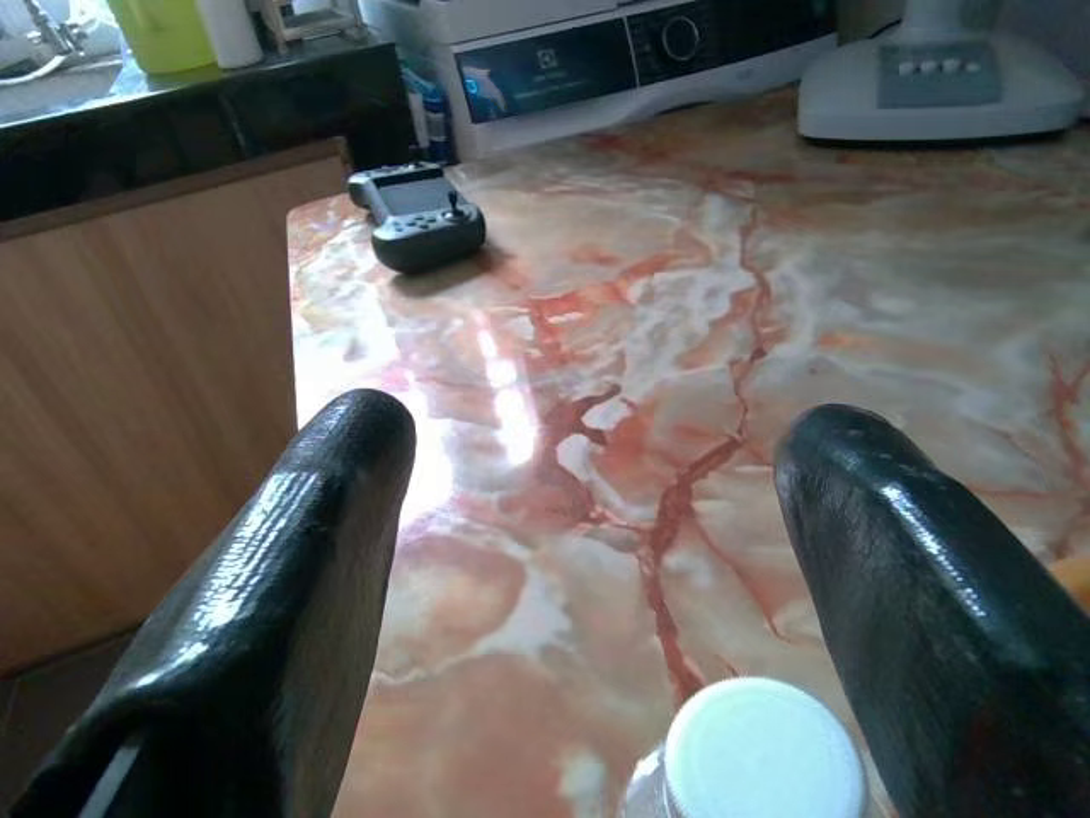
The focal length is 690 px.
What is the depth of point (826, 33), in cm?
98.7
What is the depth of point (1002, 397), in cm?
35.7
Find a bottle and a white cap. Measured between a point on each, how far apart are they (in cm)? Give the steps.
Bottle: pixel (235, 46), depth ≈ 88.1 cm
White cap: pixel (755, 748), depth ≈ 10.3 cm
Difference in the image plane ≈ 67.6 cm
Depth difference = 88.1 - 10.3 = 77.8 cm
Total distance = sqrt(difference in the image plane^2 + depth difference^2) = sqrt(67.6^2 + 77.8^2) = 103.1 cm
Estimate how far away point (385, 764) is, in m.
0.250
